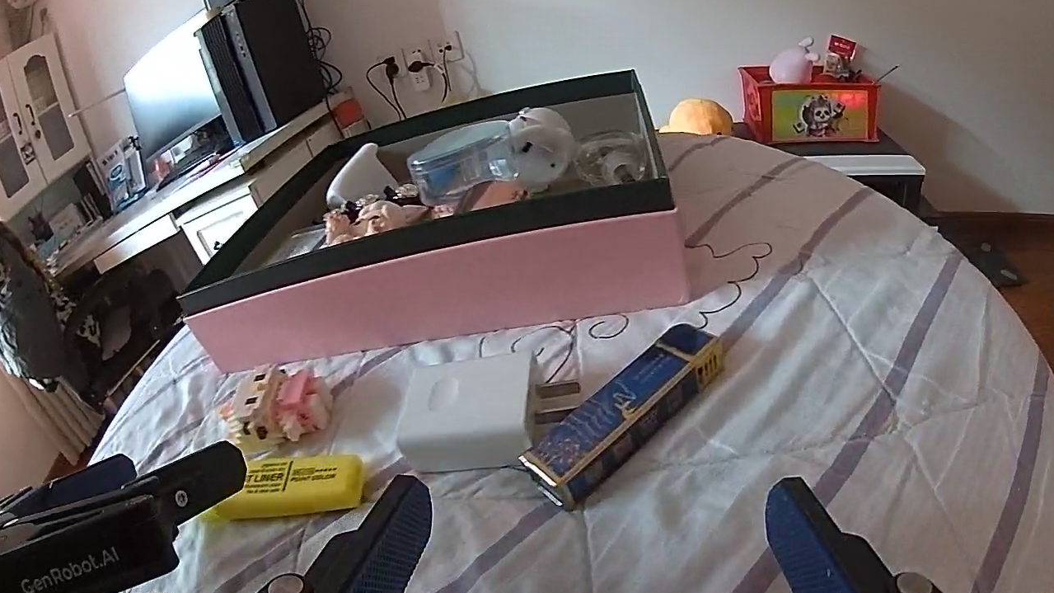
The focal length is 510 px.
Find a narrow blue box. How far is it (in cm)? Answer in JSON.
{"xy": [630, 415], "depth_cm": 15.7}
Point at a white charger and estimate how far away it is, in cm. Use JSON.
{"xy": [468, 415], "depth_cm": 16.3}
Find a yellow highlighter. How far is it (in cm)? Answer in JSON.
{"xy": [299, 487], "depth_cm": 15.9}
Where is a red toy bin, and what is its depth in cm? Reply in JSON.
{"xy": [807, 105], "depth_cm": 100.5}
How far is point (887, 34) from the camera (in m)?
1.006
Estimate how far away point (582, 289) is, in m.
0.210
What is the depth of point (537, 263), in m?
0.201
